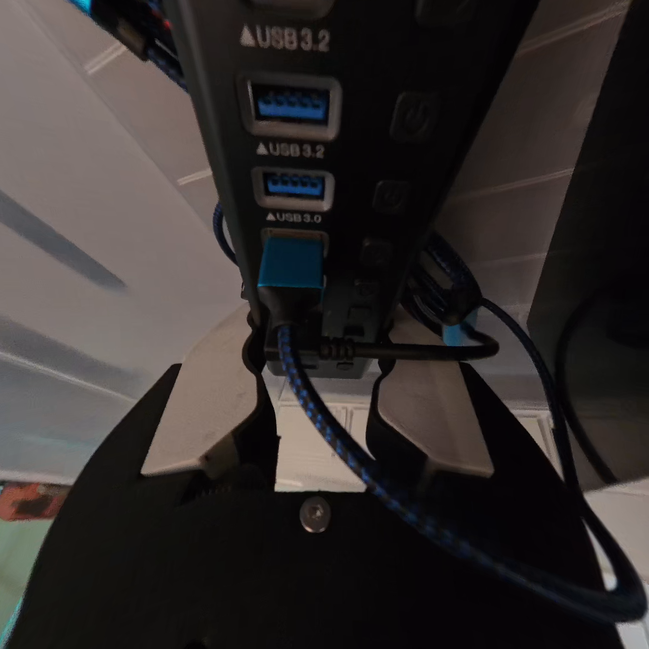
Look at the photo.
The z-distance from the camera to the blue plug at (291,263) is 6.5 cm.
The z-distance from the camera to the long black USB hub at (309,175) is 5.5 cm.
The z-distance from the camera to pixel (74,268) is 16.8 cm.
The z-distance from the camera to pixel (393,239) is 6.6 cm.
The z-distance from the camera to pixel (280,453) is 31.2 cm.
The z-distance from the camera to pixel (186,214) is 11.9 cm.
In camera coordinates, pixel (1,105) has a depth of 9.2 cm.
